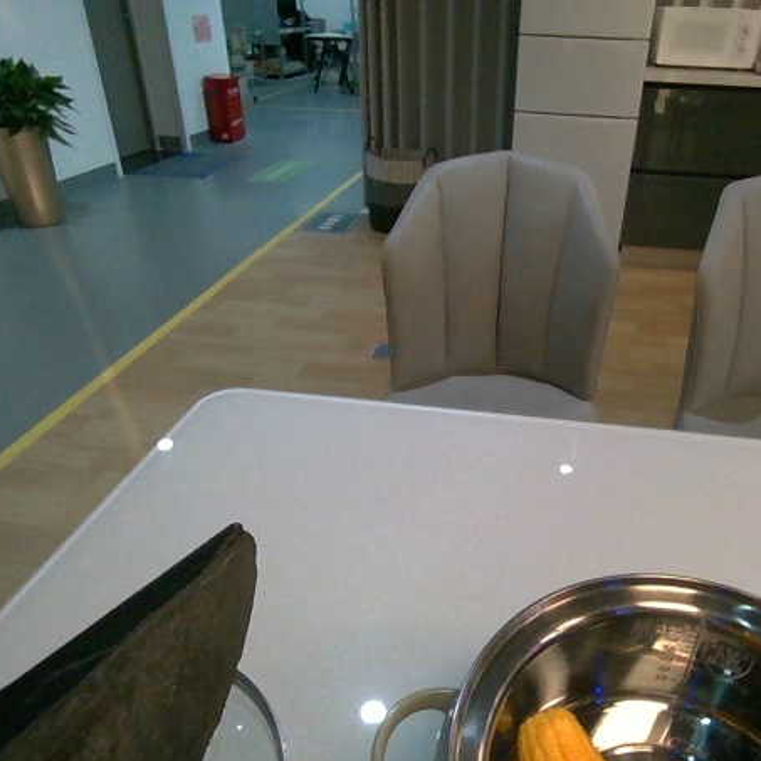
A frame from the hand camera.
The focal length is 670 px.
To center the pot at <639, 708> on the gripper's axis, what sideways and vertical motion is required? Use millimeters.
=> It's 94 mm right and 280 mm down.
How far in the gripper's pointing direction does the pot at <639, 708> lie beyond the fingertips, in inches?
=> Something like 7 in.
